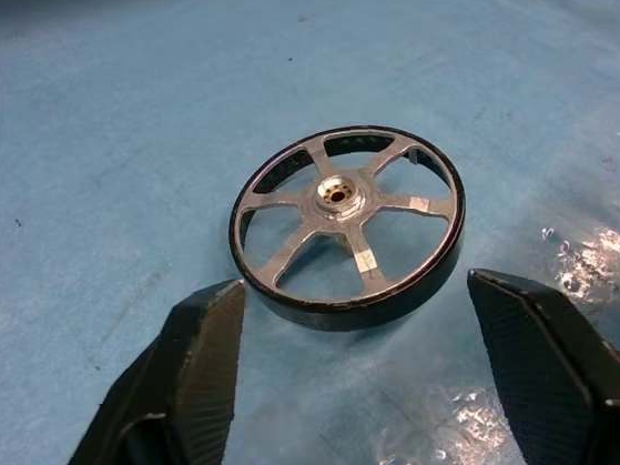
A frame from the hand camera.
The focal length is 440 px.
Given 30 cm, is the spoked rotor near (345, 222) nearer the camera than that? Yep.
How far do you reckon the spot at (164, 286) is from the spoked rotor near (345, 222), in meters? 0.078 m.
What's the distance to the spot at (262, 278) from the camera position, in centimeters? 14.7 cm.
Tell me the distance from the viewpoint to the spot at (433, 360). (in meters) 0.154 m.
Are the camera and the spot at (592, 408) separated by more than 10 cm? Nope.
